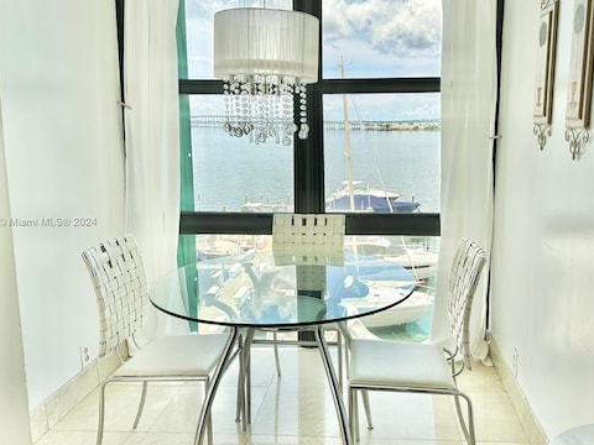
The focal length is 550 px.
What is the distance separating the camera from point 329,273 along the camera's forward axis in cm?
259

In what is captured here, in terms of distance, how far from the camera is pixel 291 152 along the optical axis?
3.46 metres

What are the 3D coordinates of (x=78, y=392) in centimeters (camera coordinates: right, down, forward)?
(-113, 88, 296)

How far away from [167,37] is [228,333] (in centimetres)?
177

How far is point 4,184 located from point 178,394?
5.67 feet

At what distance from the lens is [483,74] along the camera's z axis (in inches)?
118

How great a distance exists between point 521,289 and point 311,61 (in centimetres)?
147

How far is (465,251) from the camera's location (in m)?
2.32

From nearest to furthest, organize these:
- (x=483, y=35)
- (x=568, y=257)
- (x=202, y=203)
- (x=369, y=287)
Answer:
1. (x=568, y=257)
2. (x=369, y=287)
3. (x=483, y=35)
4. (x=202, y=203)

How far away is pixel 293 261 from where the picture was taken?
2.82 m

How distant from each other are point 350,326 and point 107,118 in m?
1.94

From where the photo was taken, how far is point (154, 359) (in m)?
2.33

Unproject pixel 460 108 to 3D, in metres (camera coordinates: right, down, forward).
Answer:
(0.92, -0.64, 3.06)

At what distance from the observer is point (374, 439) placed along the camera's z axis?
8.28 ft

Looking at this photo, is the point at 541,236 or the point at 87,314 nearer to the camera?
the point at 541,236

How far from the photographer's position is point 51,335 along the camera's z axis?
108 inches

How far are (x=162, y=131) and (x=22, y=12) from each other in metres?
0.97

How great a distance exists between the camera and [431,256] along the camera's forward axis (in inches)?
134

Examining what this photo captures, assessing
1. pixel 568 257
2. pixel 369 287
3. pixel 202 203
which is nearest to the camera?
pixel 568 257

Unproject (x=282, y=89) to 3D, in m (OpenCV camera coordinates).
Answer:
(-0.06, -0.58, 2.44)

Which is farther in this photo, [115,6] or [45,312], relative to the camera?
[115,6]

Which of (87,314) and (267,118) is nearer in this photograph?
(267,118)

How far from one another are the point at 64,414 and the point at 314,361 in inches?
54.5
